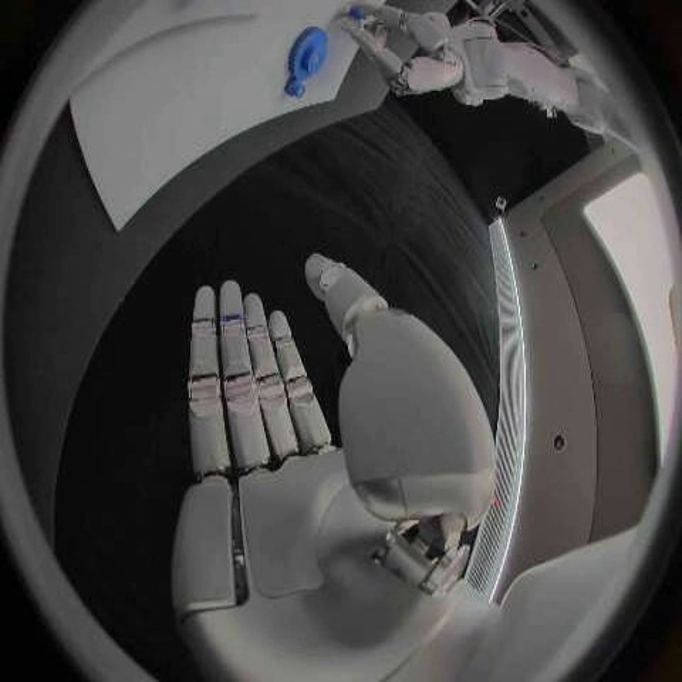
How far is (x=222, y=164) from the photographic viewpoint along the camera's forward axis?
0.604ft
